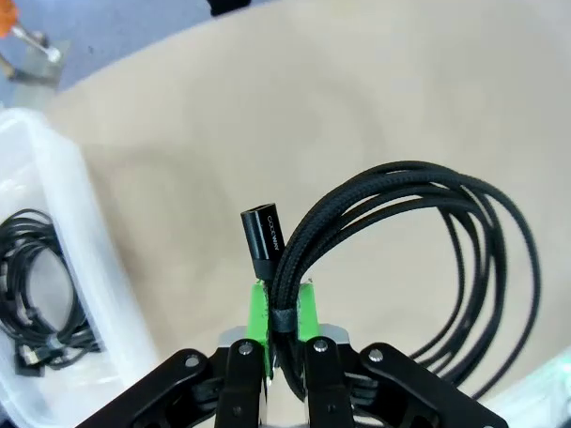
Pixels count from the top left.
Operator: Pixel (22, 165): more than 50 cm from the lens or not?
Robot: No
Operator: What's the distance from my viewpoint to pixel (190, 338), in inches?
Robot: 14.4 in
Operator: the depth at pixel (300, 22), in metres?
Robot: 0.348 m
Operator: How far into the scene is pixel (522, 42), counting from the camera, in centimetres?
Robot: 35.2 cm
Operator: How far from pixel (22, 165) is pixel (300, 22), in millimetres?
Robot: 375 mm
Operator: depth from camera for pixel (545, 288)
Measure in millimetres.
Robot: 372 mm
